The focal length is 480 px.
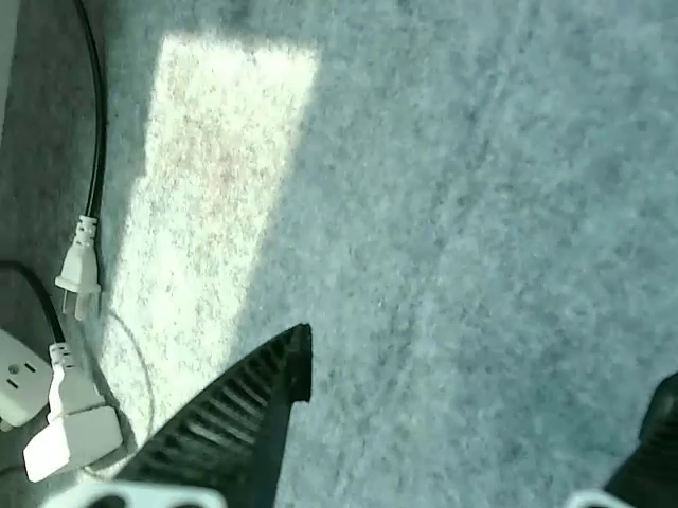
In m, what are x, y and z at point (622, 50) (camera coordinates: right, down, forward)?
(0.074, -0.056, 0.130)

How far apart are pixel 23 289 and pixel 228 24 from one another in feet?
0.71

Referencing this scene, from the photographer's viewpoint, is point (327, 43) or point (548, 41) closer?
point (548, 41)

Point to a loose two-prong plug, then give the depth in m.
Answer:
(79, 279), 0.246 m

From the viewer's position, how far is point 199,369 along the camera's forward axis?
0.717 feet

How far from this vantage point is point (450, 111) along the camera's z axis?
0.15 metres

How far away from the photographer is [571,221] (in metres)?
0.14

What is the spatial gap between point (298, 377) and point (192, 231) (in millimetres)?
129

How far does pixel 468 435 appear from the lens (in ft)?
0.50

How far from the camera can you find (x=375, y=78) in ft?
0.55

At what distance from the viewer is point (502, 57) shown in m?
0.15

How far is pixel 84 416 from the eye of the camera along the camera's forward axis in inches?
9.35

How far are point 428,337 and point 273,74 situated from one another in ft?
0.39

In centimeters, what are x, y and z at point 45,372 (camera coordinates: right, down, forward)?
(-17.2, 6.6, 26.9)

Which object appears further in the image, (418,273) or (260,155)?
(260,155)

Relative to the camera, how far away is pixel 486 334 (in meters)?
0.15

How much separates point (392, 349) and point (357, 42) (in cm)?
11.0
